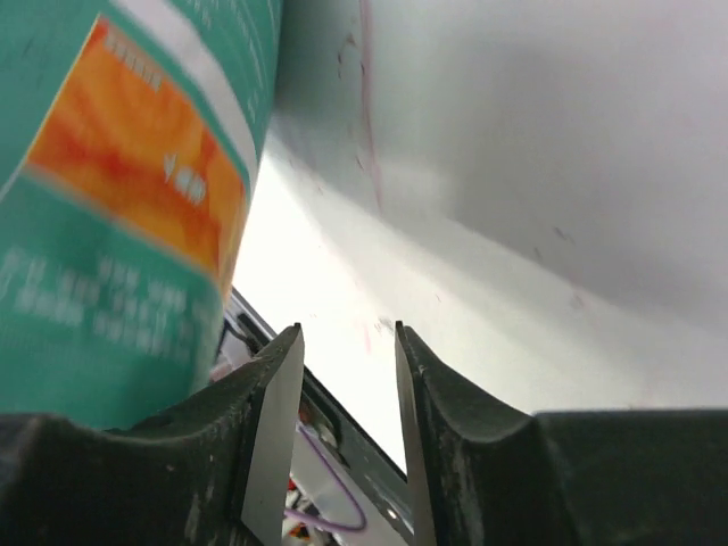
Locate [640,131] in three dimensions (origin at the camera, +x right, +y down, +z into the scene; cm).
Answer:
(6.7, -3.5, 10.8)

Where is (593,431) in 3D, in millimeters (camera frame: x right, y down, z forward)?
(17, 12, 33)

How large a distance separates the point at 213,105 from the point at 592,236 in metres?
0.116

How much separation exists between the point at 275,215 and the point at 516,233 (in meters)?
0.203

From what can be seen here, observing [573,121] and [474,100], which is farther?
[474,100]

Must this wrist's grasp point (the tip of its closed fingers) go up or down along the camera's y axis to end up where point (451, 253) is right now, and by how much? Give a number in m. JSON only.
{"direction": "up", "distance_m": 0.029}

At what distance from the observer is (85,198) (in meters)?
0.094

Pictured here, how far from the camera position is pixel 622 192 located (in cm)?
11.9

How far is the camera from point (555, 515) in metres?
0.033

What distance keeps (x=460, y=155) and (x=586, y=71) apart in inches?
2.05

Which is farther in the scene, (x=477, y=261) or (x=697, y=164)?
(x=477, y=261)

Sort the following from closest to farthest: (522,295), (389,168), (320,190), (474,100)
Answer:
1. (474,100)
2. (522,295)
3. (389,168)
4. (320,190)

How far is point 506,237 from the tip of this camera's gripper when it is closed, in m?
0.066

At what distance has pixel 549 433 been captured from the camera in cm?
3.3

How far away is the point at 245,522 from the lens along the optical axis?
78 mm

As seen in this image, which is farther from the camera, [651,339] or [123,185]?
[651,339]

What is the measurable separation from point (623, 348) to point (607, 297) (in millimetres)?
19

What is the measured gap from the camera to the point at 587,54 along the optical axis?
109mm

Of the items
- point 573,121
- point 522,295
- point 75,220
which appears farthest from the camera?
point 522,295

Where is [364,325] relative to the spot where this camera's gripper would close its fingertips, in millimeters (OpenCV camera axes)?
(4, 13, 141)

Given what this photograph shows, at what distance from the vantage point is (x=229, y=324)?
1.916 ft

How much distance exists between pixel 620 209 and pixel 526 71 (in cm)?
4.7

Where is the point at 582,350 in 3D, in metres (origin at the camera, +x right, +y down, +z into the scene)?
(0.076, 0.027, 0.157)

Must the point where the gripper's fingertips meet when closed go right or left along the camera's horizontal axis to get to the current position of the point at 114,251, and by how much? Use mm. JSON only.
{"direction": "left", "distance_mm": 51}

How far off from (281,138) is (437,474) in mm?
228

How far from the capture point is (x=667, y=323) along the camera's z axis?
0.416ft

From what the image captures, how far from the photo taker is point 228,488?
0.228ft
